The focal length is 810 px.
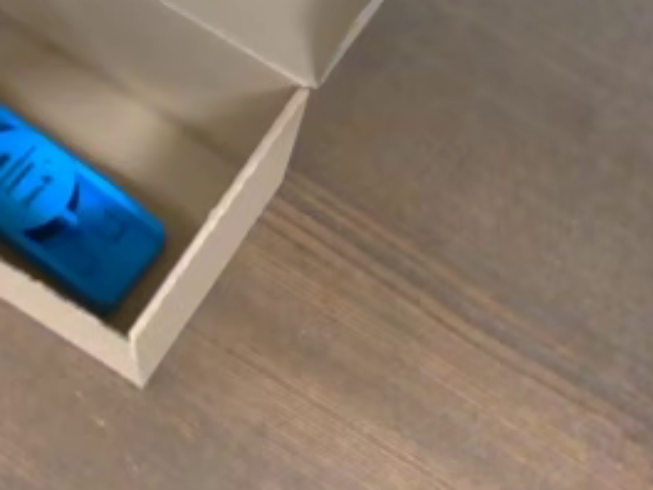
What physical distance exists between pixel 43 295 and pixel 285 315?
137 millimetres

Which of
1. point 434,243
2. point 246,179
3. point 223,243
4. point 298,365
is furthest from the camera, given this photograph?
point 434,243

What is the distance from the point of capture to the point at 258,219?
43.0 centimetres

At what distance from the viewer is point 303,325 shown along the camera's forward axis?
1.362 ft

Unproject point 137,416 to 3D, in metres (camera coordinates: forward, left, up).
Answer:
(0.385, 0.093, -0.084)

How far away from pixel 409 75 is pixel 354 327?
0.156 meters

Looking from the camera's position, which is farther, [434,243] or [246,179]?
[434,243]

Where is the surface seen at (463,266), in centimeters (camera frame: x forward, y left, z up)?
(44.3, -7.3, -1.2)

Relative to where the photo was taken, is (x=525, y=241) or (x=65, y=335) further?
(x=525, y=241)

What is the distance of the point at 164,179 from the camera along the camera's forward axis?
42.8cm

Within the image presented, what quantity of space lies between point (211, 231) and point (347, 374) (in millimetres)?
132

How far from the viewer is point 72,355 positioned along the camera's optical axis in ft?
1.275

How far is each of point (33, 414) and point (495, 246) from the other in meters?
0.258

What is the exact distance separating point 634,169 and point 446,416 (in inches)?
7.43

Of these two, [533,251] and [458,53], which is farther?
[458,53]

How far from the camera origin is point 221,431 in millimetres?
390

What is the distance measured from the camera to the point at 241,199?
1.123 ft

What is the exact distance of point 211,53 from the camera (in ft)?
1.196

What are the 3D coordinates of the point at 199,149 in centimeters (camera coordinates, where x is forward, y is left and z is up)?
(43.8, 7.0, 5.2)

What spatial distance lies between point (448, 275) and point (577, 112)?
5.28 inches

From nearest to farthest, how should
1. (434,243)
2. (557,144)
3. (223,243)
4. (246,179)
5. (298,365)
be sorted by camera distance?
(246,179) < (223,243) < (298,365) < (434,243) < (557,144)

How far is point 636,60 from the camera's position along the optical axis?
0.508 m

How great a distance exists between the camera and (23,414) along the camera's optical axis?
375 millimetres
